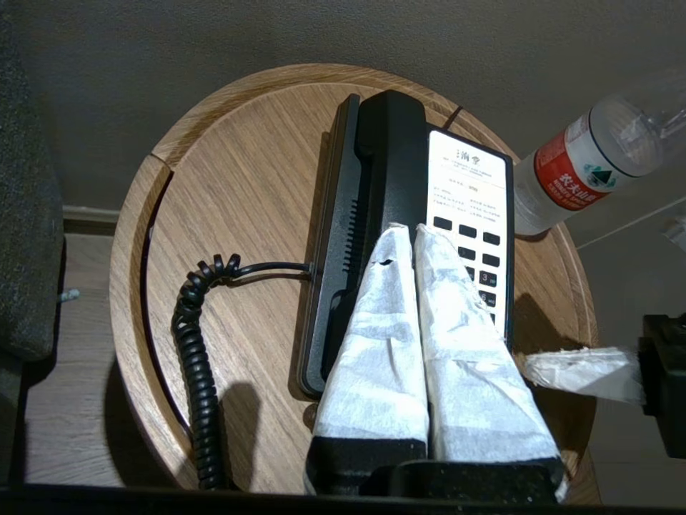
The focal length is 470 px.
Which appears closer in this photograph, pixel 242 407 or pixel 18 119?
pixel 242 407

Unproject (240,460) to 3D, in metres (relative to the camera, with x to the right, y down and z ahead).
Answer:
(-0.060, 0.118, 0.272)

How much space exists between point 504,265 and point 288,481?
215 mm

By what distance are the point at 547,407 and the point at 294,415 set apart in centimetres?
21.9

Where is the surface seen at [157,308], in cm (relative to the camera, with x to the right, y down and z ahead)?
(-11.2, 3.1, 28.6)

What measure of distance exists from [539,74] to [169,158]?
454mm

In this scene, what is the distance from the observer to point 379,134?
1.004 feet

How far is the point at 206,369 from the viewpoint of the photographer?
10.64 inches

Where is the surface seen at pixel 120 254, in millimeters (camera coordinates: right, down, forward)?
(-133, -2, 285)

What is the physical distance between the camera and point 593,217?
985mm

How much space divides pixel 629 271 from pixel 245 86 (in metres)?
1.007

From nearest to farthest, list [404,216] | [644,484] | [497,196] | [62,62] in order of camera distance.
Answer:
[404,216], [497,196], [62,62], [644,484]

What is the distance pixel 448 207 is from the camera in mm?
343

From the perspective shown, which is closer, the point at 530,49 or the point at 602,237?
the point at 530,49

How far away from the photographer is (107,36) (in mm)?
468

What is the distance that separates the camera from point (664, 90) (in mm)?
295

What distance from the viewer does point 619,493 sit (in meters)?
0.979

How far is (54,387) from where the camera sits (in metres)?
0.781

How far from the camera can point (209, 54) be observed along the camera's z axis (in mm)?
497

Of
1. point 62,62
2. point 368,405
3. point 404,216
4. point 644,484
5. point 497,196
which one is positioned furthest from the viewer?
point 644,484

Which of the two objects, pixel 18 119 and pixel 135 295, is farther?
pixel 18 119

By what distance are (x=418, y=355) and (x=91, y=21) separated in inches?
20.03

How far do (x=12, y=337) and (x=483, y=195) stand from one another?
503 mm
